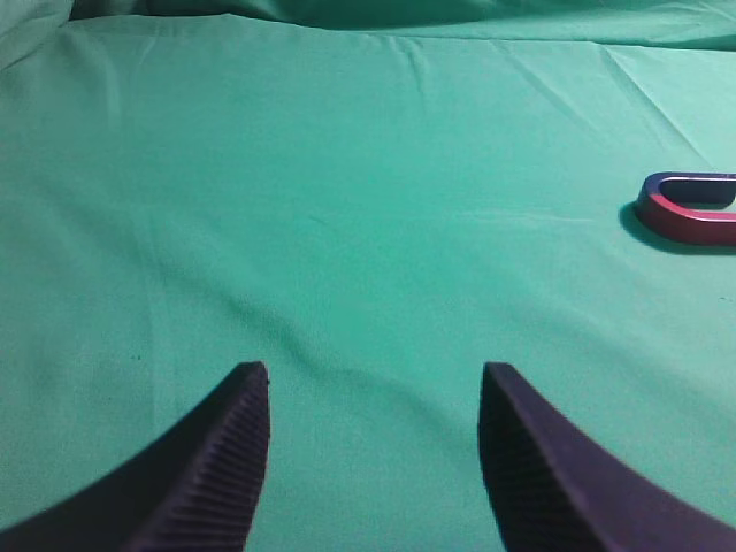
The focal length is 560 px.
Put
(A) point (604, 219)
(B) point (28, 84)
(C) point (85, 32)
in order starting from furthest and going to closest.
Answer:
(C) point (85, 32)
(B) point (28, 84)
(A) point (604, 219)

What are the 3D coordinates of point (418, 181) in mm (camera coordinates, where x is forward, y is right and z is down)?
(373, 33, -50)

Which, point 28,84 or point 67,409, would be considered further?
point 28,84

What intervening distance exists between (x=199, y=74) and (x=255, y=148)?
13.3 centimetres

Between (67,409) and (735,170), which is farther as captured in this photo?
(735,170)

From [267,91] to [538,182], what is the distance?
0.231 m

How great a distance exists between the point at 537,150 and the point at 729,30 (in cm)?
36.1

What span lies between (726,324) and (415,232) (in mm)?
164

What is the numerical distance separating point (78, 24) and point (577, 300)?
1.730ft

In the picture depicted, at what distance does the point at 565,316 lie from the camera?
0.283m

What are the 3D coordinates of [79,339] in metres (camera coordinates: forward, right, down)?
(0.254, -0.128, 0.037)

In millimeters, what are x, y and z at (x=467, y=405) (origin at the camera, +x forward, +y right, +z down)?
(239, 42, 63)

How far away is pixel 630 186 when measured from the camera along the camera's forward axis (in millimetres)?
381

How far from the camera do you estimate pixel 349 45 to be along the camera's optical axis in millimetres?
548

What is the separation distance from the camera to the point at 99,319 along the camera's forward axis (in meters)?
0.264

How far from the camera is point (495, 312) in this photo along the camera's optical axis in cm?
28.3

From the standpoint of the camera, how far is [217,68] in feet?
1.614

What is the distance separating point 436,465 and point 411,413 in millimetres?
24

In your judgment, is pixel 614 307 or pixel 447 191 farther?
pixel 447 191

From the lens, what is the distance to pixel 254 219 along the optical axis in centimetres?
33.2

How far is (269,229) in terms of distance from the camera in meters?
0.325

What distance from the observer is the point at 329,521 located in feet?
0.657

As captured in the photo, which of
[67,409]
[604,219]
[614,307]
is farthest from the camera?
[604,219]
